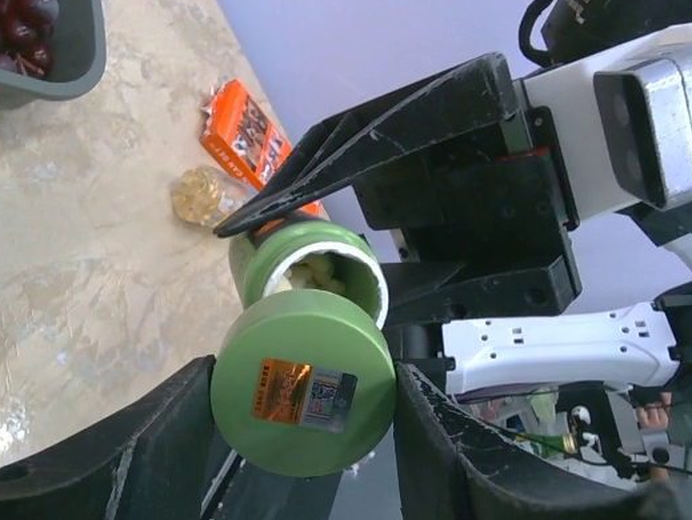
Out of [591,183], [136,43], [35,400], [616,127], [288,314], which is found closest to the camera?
[288,314]

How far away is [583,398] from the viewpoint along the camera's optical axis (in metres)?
0.84

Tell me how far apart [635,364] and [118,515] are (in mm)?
469

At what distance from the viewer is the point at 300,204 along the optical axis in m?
0.20

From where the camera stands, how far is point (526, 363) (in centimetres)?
45.9

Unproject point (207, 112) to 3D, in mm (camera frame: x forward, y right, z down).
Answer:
(533, -142, -150)

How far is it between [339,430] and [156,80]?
0.45 m

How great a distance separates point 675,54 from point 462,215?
94mm

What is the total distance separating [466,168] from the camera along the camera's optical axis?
213mm

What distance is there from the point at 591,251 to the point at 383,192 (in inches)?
23.68

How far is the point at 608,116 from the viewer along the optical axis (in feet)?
0.57

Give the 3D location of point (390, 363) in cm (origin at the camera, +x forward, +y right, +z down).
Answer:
(13.4, 1.1, 2.7)

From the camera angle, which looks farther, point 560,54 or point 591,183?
point 560,54

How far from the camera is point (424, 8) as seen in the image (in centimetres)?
63.3

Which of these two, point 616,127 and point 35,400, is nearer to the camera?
point 616,127

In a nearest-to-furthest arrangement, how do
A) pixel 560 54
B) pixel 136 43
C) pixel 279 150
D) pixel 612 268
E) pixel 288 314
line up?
1. pixel 288 314
2. pixel 560 54
3. pixel 136 43
4. pixel 279 150
5. pixel 612 268

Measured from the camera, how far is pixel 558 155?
195mm

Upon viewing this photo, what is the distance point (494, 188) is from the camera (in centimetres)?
20.7

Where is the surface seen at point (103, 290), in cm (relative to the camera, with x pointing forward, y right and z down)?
(35.9, -17.1, 2.1)

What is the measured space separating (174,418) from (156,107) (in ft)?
1.42

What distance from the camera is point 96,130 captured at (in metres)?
0.40

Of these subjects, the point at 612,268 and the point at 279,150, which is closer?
the point at 279,150

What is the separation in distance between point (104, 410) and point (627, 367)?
0.42 meters
